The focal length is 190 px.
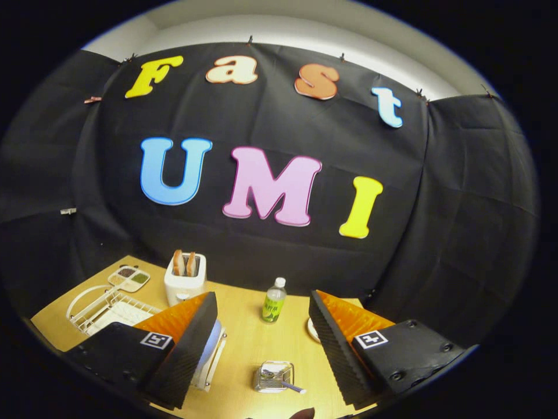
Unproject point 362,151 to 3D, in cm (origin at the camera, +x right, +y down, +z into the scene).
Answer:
(35.7, -28.4, 72.4)

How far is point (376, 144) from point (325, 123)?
0.850ft

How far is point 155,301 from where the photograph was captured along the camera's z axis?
47.4 centimetres

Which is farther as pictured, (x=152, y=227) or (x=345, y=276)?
(x=345, y=276)

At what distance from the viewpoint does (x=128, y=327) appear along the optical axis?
0.179ft

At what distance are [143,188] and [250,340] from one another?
0.774 meters

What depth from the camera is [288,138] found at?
682mm

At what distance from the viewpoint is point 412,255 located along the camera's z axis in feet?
2.528

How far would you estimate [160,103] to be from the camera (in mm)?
592

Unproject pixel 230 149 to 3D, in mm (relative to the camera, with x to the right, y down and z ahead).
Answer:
(-179, -261, 667)

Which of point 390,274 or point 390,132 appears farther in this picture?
point 390,274

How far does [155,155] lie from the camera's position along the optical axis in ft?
2.089

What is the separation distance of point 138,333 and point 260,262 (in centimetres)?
73.3

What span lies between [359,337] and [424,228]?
99.4cm

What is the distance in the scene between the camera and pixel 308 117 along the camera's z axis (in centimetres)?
67.4

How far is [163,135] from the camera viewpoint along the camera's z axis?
62.7cm

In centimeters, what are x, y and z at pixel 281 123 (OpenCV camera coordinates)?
(1.2, -38.3, 66.8)

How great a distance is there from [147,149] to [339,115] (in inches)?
32.37

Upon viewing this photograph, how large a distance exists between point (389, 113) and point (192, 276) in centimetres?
112.5

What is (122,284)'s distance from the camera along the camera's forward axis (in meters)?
0.479

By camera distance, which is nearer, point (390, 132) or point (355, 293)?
point (390, 132)
